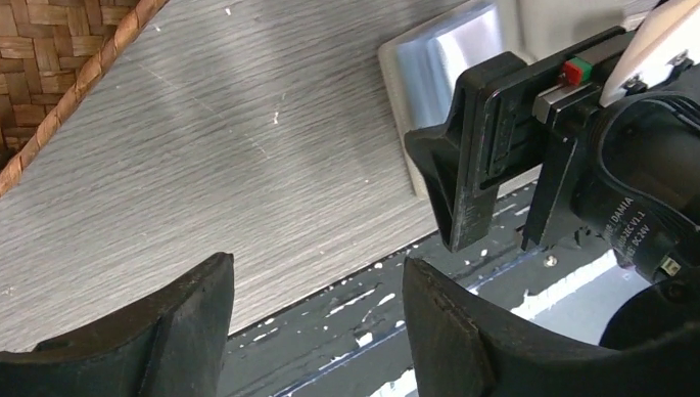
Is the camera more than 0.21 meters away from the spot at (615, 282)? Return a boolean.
True
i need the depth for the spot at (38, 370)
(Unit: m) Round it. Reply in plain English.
Estimated at 0.04 meters.
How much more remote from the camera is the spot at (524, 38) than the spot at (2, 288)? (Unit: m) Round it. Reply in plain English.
0.09 meters farther.
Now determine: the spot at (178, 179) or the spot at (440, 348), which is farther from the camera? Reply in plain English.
I think the spot at (178, 179).
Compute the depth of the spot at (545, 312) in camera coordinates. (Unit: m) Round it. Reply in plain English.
Its depth is about 0.40 meters.
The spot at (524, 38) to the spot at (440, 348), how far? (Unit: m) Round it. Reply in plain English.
Around 0.25 meters, point to point.
